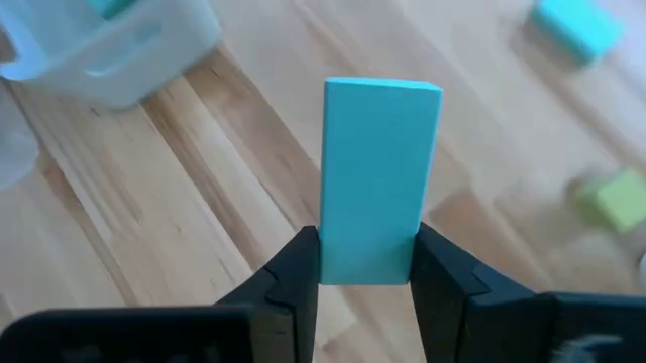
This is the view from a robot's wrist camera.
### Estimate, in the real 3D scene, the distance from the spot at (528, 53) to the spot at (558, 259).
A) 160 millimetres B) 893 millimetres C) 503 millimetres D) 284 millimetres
A

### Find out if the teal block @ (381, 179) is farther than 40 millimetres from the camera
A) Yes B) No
A

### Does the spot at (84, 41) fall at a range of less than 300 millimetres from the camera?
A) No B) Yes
B

